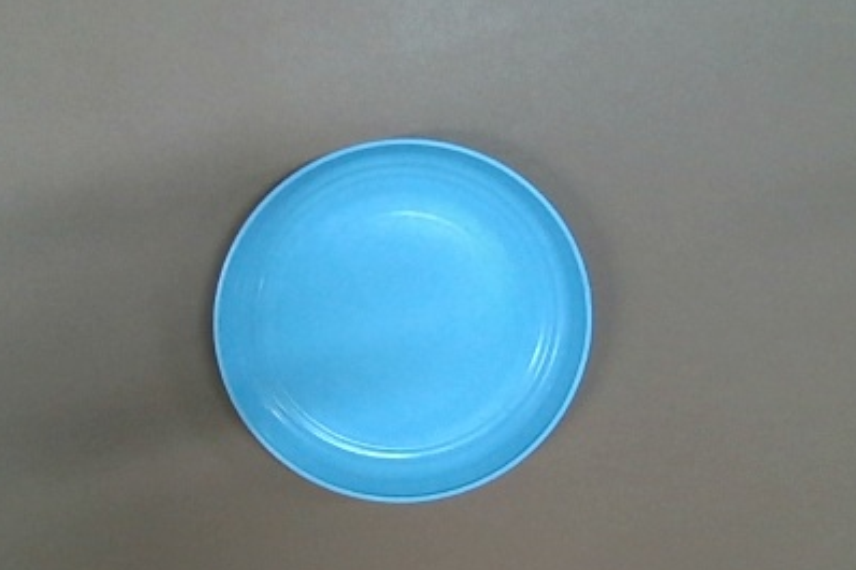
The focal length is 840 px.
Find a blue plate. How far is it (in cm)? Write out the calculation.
Pixel: (401, 310)
Edges: (214, 320), (590, 320)
Apparent size = 590 − 214 = 376 px
Actual size ≈ 19.8 cm
Depth = focal length × actual size ÷ apparent size = 840 × 19.8 ÷ 376 = 44.2 cm
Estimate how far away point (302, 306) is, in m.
0.449
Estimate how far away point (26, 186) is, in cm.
43.2
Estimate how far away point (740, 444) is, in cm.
48.7
